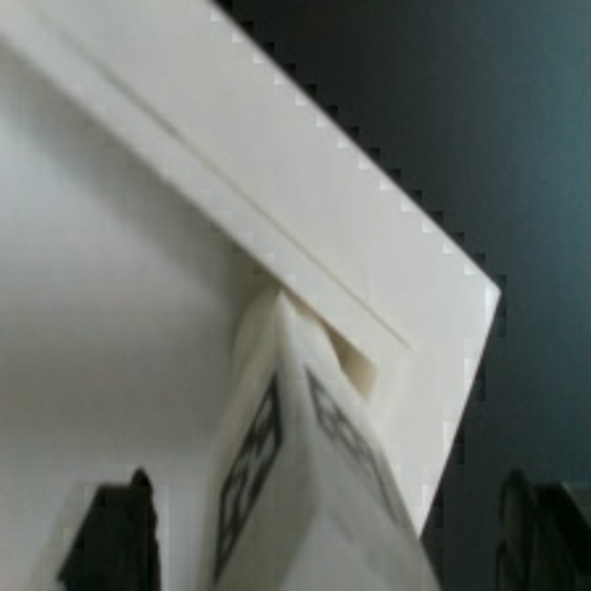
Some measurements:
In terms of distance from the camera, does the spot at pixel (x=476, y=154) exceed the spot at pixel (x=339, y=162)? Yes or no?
yes
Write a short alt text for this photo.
A blurry close-up of a pale, pointed object with black square patterns near the corner of a white frame, with dark gripper fingers at the lower edges.
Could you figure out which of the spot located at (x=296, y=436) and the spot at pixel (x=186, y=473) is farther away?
spot at pixel (x=186, y=473)
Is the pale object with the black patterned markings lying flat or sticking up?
It appears to be sticking up, with its narrow end pointing towards the white frame's corner.
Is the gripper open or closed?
Open, with its fingers apart.
